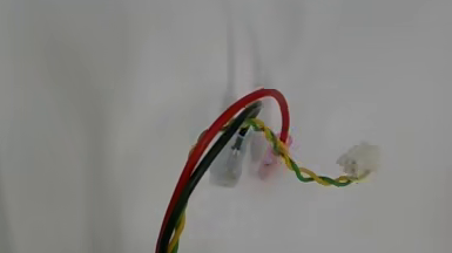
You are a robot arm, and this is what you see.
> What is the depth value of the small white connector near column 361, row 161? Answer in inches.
approx. 5.8in
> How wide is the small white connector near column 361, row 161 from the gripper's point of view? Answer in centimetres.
approx. 1.3cm
